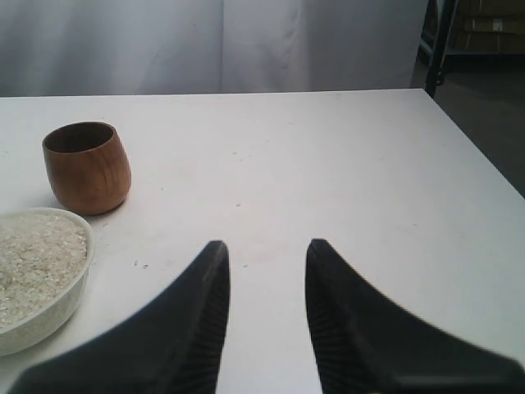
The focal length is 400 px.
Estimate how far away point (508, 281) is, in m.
0.35
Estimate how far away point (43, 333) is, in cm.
28.3
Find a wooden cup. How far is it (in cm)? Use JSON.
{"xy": [84, 155], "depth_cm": 38.1}
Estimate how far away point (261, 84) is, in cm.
86.2
